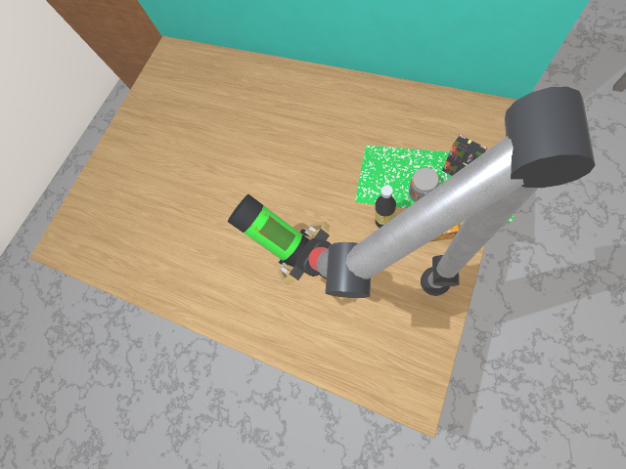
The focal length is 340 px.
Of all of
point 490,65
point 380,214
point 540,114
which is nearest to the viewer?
point 540,114

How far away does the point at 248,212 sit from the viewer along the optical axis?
0.709 m

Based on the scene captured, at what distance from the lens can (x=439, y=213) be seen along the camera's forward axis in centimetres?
37.2

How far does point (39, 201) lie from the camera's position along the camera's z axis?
232.4 centimetres

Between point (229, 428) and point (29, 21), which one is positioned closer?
point (229, 428)

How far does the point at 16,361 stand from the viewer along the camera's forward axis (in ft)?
6.507

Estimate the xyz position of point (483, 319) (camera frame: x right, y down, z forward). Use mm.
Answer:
(827, 410, 1643)

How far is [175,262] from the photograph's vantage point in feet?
3.921

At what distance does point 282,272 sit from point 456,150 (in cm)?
65.4

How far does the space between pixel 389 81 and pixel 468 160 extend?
485 mm

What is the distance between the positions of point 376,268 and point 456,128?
0.937 m

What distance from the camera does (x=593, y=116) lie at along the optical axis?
6.121 ft

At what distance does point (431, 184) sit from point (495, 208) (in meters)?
0.615

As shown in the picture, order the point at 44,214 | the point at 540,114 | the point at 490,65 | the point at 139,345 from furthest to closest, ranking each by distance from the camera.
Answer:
the point at 44,214
the point at 139,345
the point at 490,65
the point at 540,114

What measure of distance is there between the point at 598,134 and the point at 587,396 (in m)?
1.341

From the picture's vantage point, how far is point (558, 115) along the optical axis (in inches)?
11.57

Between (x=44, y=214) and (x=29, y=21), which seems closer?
(x=29, y=21)

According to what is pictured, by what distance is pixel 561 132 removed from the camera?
0.289 metres

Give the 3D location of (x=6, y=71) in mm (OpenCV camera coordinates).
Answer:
(-1748, -928, 1932)

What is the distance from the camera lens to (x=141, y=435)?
1.738 metres

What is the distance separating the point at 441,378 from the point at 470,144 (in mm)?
672

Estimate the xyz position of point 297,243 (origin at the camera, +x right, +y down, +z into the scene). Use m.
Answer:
(-0.034, 0.021, 0.751)

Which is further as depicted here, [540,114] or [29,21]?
[29,21]
